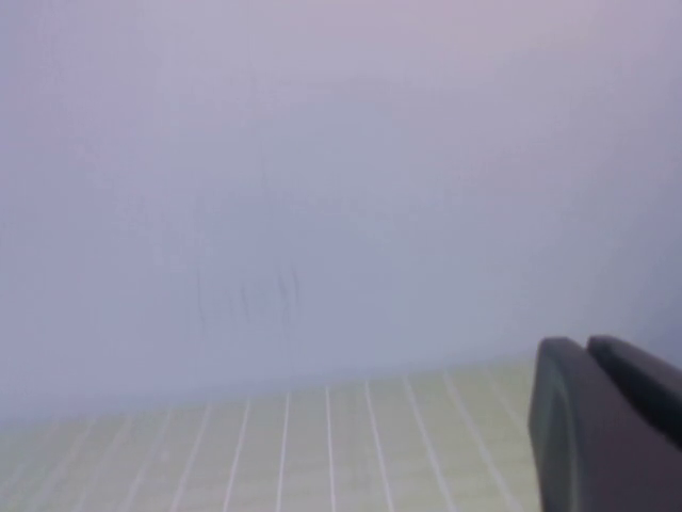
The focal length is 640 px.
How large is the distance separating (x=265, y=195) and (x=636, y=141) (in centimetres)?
42.0

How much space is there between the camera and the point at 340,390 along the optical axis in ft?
2.504

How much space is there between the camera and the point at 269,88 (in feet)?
2.284

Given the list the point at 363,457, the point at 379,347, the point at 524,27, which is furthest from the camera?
the point at 379,347

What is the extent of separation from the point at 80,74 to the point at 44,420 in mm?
413

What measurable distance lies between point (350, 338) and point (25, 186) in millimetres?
418

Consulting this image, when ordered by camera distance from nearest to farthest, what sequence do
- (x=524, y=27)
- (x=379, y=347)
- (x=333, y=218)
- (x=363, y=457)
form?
(x=363, y=457) → (x=524, y=27) → (x=333, y=218) → (x=379, y=347)

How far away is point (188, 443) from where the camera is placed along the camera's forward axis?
2.245 feet

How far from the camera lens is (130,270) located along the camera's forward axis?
78.1 cm

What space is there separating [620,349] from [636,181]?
710mm

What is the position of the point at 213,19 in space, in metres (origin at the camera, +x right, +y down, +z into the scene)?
(-0.129, -0.258, 0.672)

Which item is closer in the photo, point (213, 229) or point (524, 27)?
point (524, 27)

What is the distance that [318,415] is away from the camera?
70.8cm

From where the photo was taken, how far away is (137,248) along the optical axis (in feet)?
2.532

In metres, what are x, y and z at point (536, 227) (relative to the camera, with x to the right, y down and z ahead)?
(0.230, -0.049, 0.757)

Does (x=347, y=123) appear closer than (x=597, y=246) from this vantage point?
Yes

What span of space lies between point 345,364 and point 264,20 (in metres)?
0.408

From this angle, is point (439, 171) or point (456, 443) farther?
point (439, 171)

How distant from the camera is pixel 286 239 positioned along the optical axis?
764mm

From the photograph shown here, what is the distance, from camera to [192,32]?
2.220 feet

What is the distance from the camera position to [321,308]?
0.794 m

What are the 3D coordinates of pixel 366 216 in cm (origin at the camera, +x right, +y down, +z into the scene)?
(3.2, -6.3, 75.0)

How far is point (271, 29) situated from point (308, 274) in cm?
27.8
